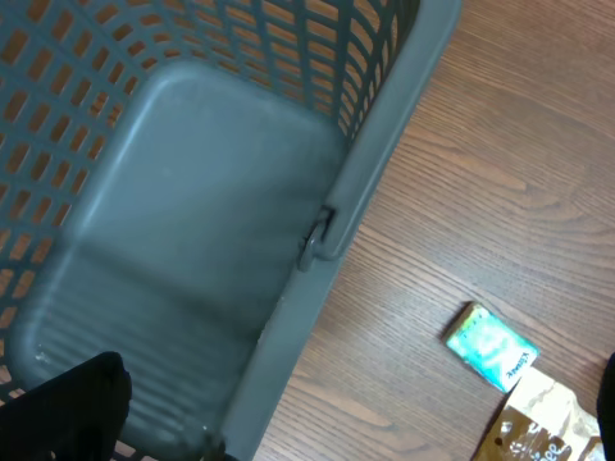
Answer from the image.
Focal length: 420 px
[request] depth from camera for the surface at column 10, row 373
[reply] 40.9 cm
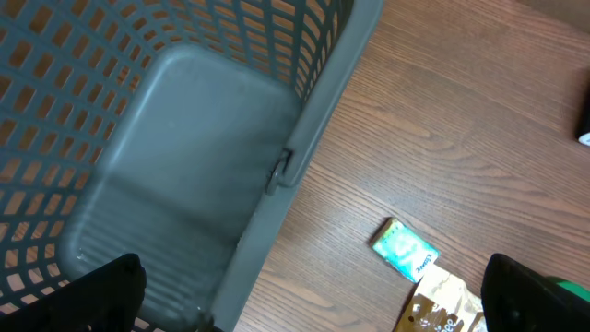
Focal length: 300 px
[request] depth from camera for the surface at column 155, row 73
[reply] 42.9 cm
